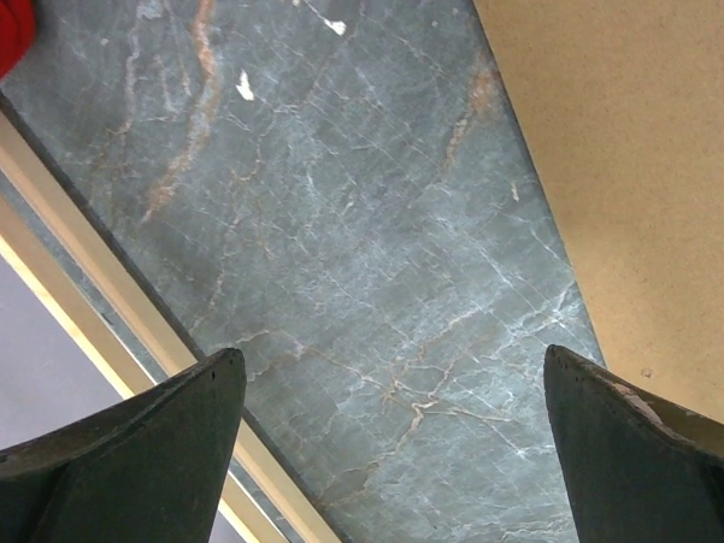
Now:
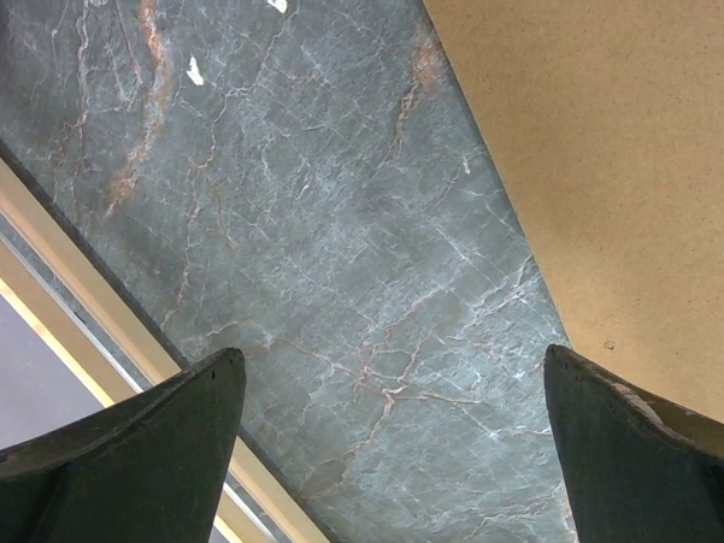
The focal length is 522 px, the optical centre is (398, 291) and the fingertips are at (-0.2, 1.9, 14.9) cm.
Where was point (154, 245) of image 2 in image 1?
[189, 252]
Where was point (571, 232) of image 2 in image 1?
[617, 263]
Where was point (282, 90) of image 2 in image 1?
[333, 110]
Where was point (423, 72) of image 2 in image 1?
[478, 100]
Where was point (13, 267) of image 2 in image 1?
[47, 267]
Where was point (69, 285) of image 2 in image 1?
[100, 287]
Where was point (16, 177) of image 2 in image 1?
[54, 180]
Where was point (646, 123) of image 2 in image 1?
[701, 162]
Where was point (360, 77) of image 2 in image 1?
[415, 101]
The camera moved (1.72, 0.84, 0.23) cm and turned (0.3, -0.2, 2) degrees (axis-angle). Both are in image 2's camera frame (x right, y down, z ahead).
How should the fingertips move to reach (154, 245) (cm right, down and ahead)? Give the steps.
Same point in image 1: (189, 252)
Lens distortion: small
Without the rotation = (189, 252) rotated by (-0.3, 0.2, -2) degrees = (190, 262)
Parallax in x = 190 - 154 = 36 px
Pixels from centre = 190 - 398 = -208 px
Depth = (focal length × move right - pixels from centre × move ahead) / parallax = (522 × 1.72 - (-208) × 0.23) / 36 = (897.84 - (-47.84)) / 36 = 945.68 / 36 = 26.3 cm
Right of the camera = (x - centre x) × depth / focal length = (154 - 398) × 26.3 / 522 = -12.3 cm
Down from the camera = (y - centre y) × depth / focal length = (245 - 291) × 26.3 / 522 = -2.3 cm
Offset = (right, down, depth) - fingertips = (-12.3, -2.3, 26.3) - (-0.2, 1.9, 14.9) = (-12.1, -4.2, 11.4) cm
Is that point where the fingertips would close? no
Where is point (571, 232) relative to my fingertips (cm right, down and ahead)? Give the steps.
Same point in image 1: (617, 263)
Lens distortion: small
Without the rotation = (617, 263) rotated by (-0.3, 0.2, -2) degrees = (618, 258)
Parallax in x = 618 - 571 = 47 px
Pixels from centre = 618 - 398 = 220 px
Depth = (focal length × move right - pixels from centre × move ahead) / parallax = (522 × 1.72 - 220 × 0.23) / 47 = (897.84 - 50.6) / 47 = 847.24 / 47 = 18.0 cm
Right of the camera = (x - centre x) × depth / focal length = (571 - 398) × 18.0 / 522 = 6.0 cm
Down from the camera = (y - centre y) × depth / focal length = (232 - 291) × 18.0 / 522 = -2.0 cm
Offset = (right, down, depth) - fingertips = (6.0, -2.0, 18.0) - (-0.2, 1.9, 14.9) = (6.2, -3.9, 3.1) cm
Is that point where the fingertips would close? no
